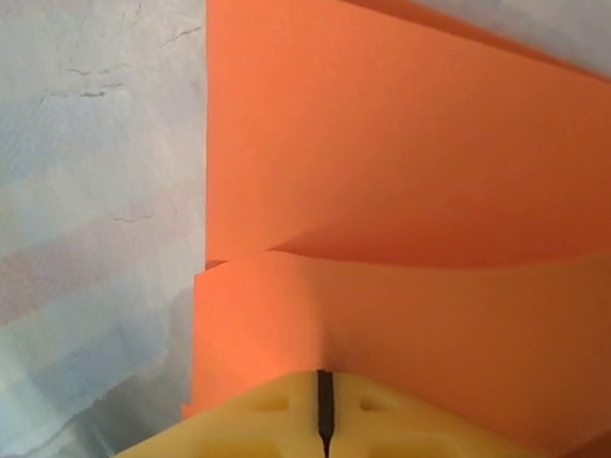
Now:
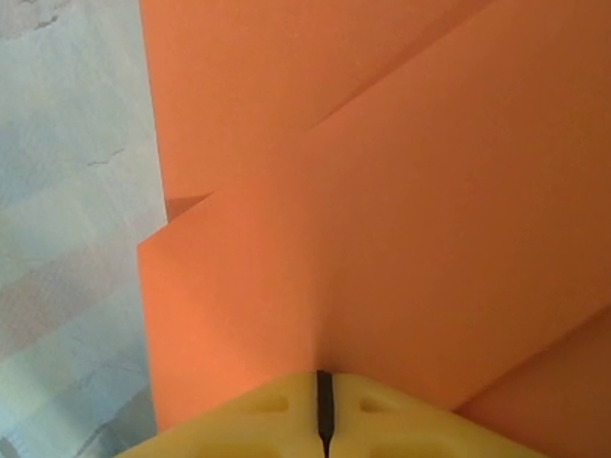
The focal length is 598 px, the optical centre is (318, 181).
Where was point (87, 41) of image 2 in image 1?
[130, 121]
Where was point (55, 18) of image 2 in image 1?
[102, 94]
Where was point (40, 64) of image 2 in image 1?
[81, 124]
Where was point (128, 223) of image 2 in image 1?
[145, 275]
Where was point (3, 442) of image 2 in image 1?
out of view
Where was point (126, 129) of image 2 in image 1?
[156, 201]
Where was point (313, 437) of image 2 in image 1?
on the gripper
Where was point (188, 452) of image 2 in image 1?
on the gripper
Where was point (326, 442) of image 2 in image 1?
on the gripper
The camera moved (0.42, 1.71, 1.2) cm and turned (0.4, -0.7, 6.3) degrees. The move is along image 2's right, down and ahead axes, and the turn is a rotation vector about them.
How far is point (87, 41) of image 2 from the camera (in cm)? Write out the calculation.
Same point in image 1: (130, 121)
Lens distortion: small
Corrected for the turn = (130, 121) rotated by (-0.4, 0.7, -6.3) degrees = (133, 146)
Parallax in y = 146 − 41 = 105 px
Pixels from centre = 146 − 181 = -35 px
Depth = (focal length × move down − pixels from centre × move ahead) ÷ parallax = (598 × 1.71 − (-35) × 1.2) ÷ 105 = (1022.58 − (-42)) ÷ 105 = 1064.58 ÷ 105 = 10.1 cm
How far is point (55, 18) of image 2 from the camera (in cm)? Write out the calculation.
Same point in image 1: (102, 94)
Lens distortion: small
Corrected for the turn = (102, 94) rotated by (-0.4, 0.7, -6.3) degrees = (102, 122)
Parallax in y = 122 − 18 = 104 px
Pixels from centre = 122 − 181 = -59 px
Depth = (focal length × move down − pixels from centre × move ahead) ÷ parallax = (598 × 1.71 − (-59) × 1.2) ÷ 104 = (1022.58 − (-70.8)) ÷ 104 = 1093.38 ÷ 104 = 10.5 cm
